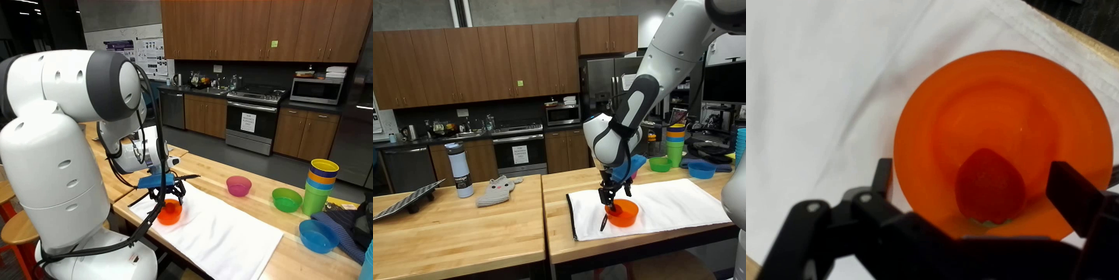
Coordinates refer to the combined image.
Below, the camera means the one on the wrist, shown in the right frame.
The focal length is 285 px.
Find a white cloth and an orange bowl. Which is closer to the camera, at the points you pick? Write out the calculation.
White cloth: pixel (787, 97), depth ≈ 23.5 cm
Orange bowl: pixel (997, 66), depth ≈ 16.7 cm
Compare the depths: 16.7 < 23.5
Closer: orange bowl
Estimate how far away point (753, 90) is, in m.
0.240
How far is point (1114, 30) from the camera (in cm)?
105.7
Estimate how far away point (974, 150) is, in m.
0.194
